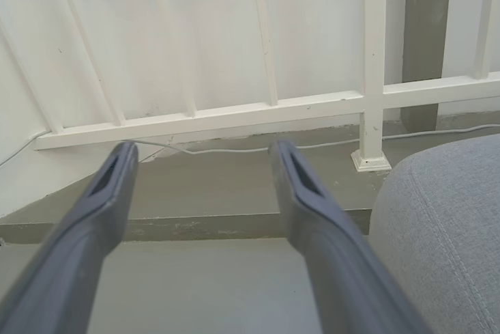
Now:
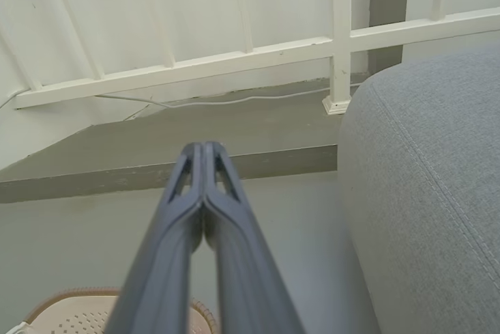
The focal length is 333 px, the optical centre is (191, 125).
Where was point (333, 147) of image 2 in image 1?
[365, 212]
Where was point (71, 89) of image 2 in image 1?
[91, 133]
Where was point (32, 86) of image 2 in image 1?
[53, 128]
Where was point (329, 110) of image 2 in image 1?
[359, 167]
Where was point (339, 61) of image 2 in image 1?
[370, 117]
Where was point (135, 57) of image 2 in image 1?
[157, 98]
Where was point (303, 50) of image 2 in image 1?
[331, 105]
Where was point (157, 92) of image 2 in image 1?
[178, 134]
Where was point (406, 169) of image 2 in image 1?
[453, 297]
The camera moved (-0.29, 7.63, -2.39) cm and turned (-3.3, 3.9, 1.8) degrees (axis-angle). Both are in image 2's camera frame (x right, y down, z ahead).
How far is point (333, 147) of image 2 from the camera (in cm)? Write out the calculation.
In image 1: (365, 212)
Lens distortion: small
With the camera's turn undone = (365, 212) rotated by (3.3, -3.9, -1.8) degrees = (337, 184)
Shift in y = 184 − 147 = 37 px
Pixels from centre = 184 − 125 = 59 px
Depth = (focal length × move down − pixels from centre × move ahead) ÷ shift = (333 × 7.63 − 59 × (-2.39)) ÷ 37 = (2540.79 − (-141.01)) ÷ 37 = 2681.8 ÷ 37 = 72.5 cm
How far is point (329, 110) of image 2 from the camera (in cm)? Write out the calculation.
In image 1: (359, 167)
Lens distortion: small
With the camera's turn undone = (359, 167) rotated by (3.3, -3.9, -1.8) degrees = (332, 142)
Shift in y = 142 − 110 = 32 px
Pixels from centre = 142 − 125 = 17 px
Depth = (focal length × move down − pixels from centre × move ahead) ÷ shift = (333 × 7.63 − 17 × (-2.39)) ÷ 32 = (2540.79 − (-40.63)) ÷ 32 = 2581.42 ÷ 32 = 80.7 cm
